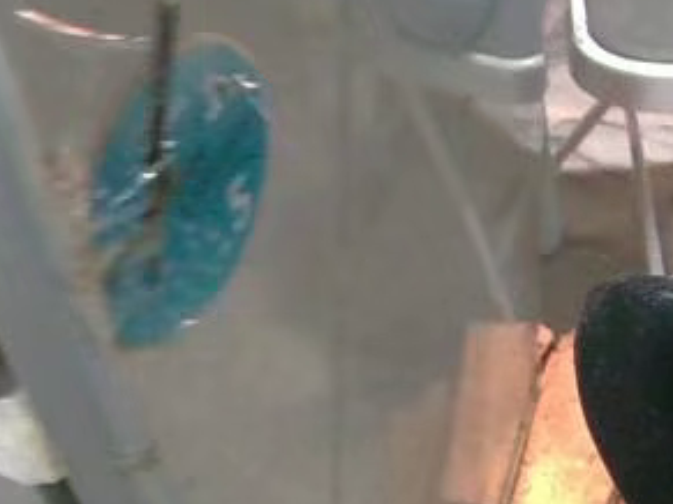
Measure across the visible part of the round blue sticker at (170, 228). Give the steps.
Physical size: about 7.2 cm
Opposite edges: (152, 343), (202, 40)
Size in the image = sqrt((202 - 152)^2 + (343 - 40)^2) = 307 px
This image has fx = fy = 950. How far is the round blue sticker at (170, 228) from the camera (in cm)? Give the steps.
Depth = focal length * physical size / size in the image = 950 * 7.2 / 307 = 22.3 cm
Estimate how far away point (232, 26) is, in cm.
22.5
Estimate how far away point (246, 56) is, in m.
0.234
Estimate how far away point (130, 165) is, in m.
0.202
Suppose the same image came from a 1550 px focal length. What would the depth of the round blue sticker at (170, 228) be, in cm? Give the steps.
Depth = focal length * physical size / size in the image = 1550 * 7.2 / 307 = 36.4 cm
